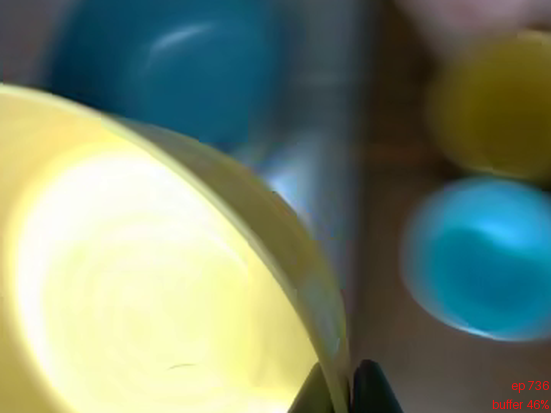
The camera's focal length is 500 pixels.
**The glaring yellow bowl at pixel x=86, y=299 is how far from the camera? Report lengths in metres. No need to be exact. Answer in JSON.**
{"answer_m": 0.14}

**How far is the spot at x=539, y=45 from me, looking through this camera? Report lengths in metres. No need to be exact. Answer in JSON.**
{"answer_m": 0.24}

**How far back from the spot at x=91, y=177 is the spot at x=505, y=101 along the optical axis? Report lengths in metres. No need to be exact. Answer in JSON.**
{"answer_m": 0.11}

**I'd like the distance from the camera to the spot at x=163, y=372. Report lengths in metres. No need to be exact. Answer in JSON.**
{"answer_m": 0.14}

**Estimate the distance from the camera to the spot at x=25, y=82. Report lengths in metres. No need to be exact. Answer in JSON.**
{"answer_m": 0.49}

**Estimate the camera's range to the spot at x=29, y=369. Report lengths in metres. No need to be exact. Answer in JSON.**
{"answer_m": 0.15}

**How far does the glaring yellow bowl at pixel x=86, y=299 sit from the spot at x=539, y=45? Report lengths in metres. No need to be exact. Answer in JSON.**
{"answer_m": 0.24}

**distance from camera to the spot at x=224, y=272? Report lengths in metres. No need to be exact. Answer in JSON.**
{"answer_m": 0.13}

